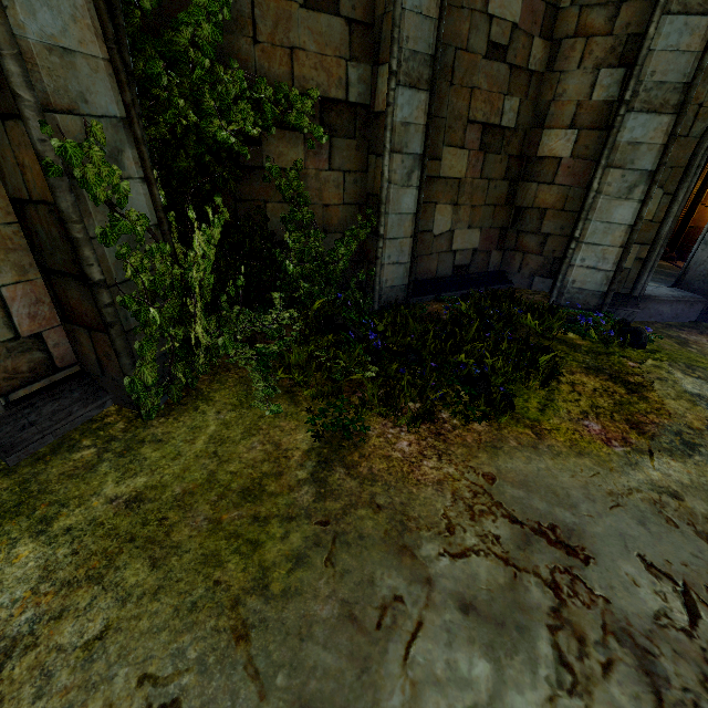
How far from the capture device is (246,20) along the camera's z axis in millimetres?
3984

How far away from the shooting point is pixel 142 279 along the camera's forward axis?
2.91 meters

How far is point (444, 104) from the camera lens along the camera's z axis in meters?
5.58

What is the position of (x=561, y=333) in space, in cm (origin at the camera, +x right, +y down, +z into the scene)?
(331, -33, 565)

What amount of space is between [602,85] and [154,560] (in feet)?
29.1

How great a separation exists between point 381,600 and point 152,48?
5.35 meters

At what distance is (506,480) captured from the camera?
2.99m

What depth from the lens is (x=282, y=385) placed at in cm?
388

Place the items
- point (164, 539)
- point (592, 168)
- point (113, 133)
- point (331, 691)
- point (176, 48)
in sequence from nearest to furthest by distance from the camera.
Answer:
1. point (331, 691)
2. point (164, 539)
3. point (113, 133)
4. point (176, 48)
5. point (592, 168)

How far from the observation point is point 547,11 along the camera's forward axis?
584cm

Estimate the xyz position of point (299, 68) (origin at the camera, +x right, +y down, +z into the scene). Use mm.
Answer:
(-683, -3569, 4418)

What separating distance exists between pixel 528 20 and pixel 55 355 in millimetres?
8162

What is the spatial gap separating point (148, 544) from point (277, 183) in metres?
4.27

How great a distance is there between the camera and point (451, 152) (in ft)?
19.7

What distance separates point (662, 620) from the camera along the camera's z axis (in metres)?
2.15

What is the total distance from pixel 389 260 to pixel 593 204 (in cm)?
374

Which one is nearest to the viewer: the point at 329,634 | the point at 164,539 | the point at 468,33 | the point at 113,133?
the point at 329,634

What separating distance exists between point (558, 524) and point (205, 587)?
2487 mm

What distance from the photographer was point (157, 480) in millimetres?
2811

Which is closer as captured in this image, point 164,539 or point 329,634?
point 329,634

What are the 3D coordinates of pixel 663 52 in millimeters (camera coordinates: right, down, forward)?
(4568, -4454, 5230)

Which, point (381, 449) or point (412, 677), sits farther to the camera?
point (381, 449)
